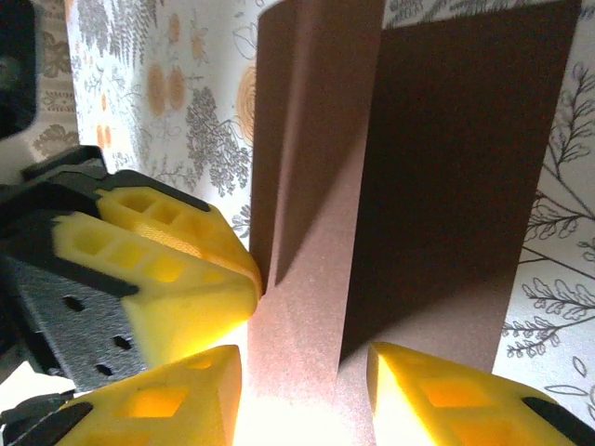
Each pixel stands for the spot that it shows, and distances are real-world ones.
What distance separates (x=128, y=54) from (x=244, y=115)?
0.679 ft

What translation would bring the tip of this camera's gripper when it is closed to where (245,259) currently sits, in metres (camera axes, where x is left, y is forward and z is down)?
(0.020, 0.034, -0.023)

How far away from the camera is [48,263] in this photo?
3.91 inches

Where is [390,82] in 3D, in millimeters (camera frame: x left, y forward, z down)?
(-31, 124, -48)

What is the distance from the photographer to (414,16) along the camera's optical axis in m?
0.114

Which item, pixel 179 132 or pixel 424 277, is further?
pixel 179 132

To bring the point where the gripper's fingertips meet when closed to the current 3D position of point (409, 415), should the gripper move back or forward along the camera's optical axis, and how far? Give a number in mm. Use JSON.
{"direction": "back", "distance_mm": 31}

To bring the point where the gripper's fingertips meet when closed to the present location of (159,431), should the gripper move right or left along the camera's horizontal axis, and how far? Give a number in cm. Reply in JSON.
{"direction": "left", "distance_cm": 2.4}

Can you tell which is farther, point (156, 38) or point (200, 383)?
point (156, 38)

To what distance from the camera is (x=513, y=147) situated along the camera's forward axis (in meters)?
0.097

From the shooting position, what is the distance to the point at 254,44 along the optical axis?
0.592ft

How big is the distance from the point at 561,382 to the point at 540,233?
0.040m

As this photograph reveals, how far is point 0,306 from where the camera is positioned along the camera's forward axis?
11.4 cm

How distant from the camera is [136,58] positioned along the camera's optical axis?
0.314 meters

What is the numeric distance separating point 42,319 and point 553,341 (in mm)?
146

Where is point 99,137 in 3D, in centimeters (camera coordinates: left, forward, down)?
(25.5, 45.8, -10.9)

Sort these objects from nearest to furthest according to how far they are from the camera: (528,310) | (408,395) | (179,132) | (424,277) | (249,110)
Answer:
(408,395) → (528,310) → (424,277) → (249,110) → (179,132)

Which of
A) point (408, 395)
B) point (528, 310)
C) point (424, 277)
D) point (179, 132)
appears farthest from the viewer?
point (179, 132)

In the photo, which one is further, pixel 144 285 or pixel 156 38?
pixel 156 38

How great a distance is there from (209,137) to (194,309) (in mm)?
148

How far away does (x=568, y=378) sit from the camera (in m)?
0.095

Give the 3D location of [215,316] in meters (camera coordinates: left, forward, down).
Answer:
(0.027, 0.114, 0.029)

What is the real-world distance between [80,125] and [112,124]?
0.189 m

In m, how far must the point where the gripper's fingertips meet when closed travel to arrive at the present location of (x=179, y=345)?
0.041

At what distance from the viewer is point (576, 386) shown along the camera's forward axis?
0.093 meters

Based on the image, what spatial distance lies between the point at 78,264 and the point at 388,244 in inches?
3.96

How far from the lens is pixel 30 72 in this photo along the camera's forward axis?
11.4 cm
